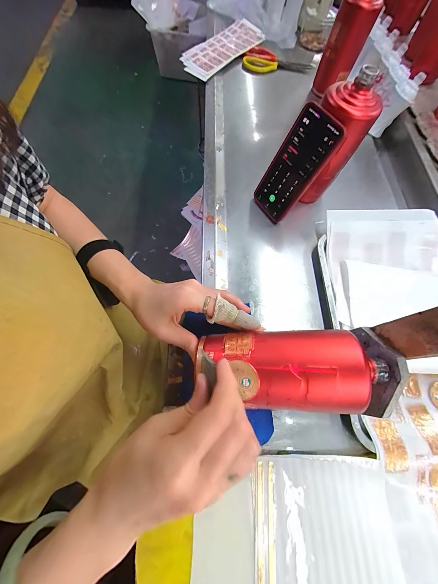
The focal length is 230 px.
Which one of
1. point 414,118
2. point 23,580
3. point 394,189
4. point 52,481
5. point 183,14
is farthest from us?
point 183,14

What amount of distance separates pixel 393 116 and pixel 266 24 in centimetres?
51.1

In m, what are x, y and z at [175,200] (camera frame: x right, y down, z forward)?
(-0.261, -0.547, 1.355)

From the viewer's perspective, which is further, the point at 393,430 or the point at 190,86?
the point at 190,86

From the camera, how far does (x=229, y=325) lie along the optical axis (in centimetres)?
26.6

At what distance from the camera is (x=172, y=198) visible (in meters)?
1.36

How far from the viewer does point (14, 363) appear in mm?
151

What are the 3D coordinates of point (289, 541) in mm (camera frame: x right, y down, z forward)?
(83, 294, 268)

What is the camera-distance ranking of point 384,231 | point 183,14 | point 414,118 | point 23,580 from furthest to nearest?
point 183,14, point 414,118, point 384,231, point 23,580

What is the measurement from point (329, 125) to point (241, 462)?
0.41 metres

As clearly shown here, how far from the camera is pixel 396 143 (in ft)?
1.92

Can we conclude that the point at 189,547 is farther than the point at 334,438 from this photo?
No

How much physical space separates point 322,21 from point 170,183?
3.087 feet

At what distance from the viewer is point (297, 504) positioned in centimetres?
28.2

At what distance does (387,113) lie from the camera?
1.839 ft

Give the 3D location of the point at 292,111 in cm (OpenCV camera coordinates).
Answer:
(24.4, -59.6, 75.3)

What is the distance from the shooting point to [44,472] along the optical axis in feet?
0.92

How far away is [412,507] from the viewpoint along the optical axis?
0.29 metres

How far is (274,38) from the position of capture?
730 mm

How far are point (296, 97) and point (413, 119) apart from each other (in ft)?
1.03

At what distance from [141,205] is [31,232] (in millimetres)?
1325

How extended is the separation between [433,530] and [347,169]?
0.61 meters

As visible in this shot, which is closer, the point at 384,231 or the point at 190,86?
the point at 384,231
